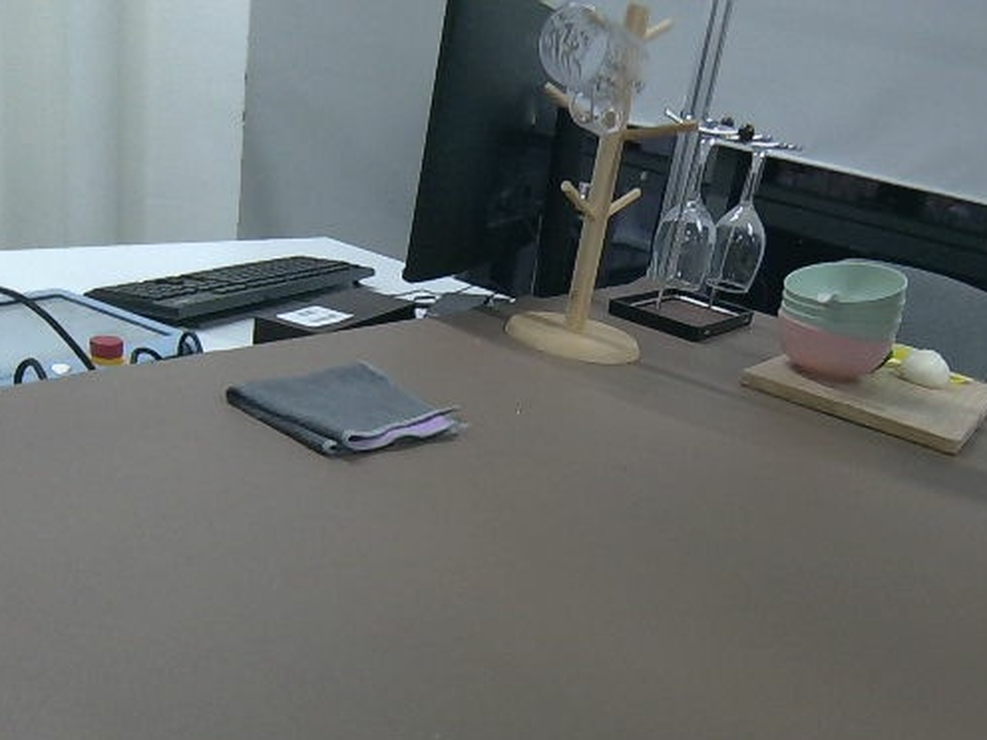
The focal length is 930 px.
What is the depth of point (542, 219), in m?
1.265
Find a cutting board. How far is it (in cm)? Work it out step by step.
Position in the image: (938, 418)
Endpoints: (745, 385), (981, 420)
Span in the image = sqrt((981 - 745)^2 + (420 - 385)^2) = 239 px
Physical span ≈ 26.2 cm
Depth = focal length * physical span / span in the image = 930 * 26.2 / 239 = 101.9 cm
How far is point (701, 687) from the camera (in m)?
0.457
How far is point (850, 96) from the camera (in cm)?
233.0
